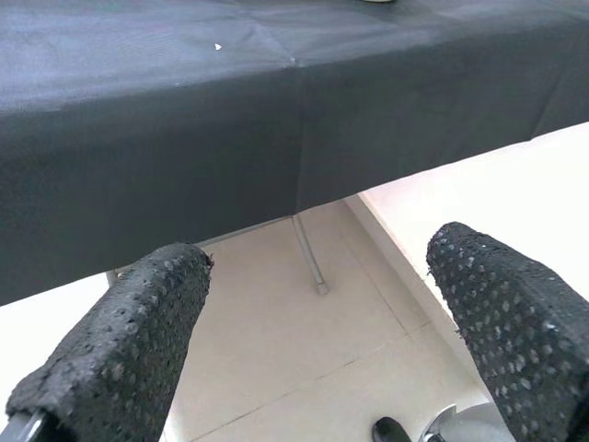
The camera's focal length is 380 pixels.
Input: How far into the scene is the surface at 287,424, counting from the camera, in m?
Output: 0.771 metres.
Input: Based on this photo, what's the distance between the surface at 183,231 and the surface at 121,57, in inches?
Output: 5.1 inches.
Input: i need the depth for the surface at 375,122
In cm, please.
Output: 29.2 centimetres.
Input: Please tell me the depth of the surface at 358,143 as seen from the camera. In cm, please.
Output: 30.0 centimetres.
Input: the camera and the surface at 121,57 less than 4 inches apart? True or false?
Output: False.
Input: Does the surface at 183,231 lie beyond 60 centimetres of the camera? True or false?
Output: False.
